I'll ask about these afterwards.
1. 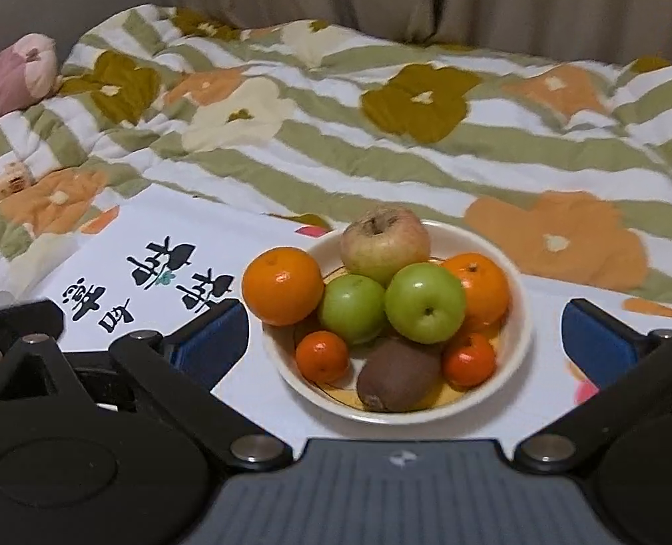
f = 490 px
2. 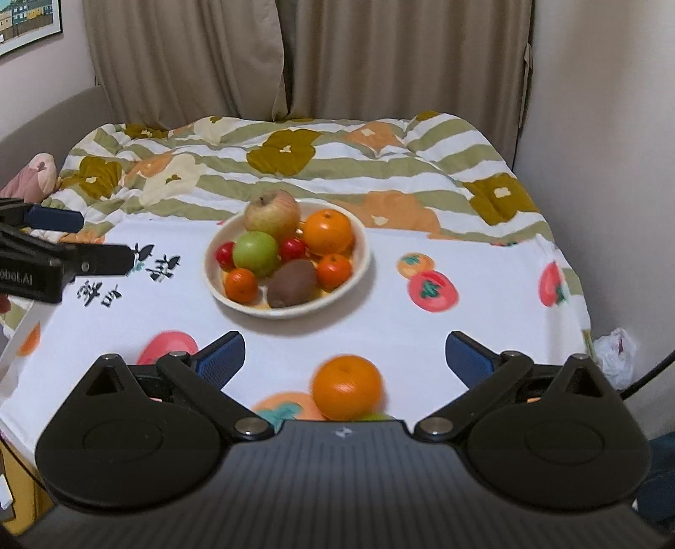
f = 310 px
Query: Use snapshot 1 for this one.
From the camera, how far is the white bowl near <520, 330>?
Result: 33.6 cm
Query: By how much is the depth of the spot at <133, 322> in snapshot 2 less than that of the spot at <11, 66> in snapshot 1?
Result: 65.0 cm
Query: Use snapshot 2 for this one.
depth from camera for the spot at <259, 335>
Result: 30.8 cm
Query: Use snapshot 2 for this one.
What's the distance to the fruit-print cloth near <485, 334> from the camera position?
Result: 30.0 cm
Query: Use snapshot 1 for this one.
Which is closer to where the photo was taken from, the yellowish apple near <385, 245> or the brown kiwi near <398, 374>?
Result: The brown kiwi
